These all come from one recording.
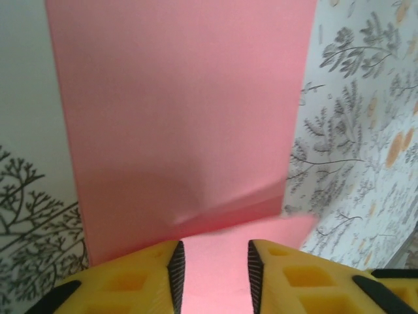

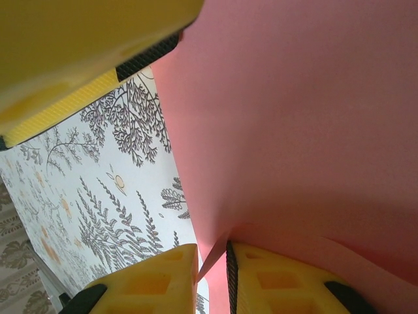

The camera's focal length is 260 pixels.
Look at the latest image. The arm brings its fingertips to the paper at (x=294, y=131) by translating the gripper 1.9 centimeters to the right, 5.1 centimeters up and 1.1 centimeters back.
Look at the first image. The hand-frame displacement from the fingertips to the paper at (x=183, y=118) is 1.1 centimeters to the left, 4.7 centimeters up and 1.1 centimeters forward.
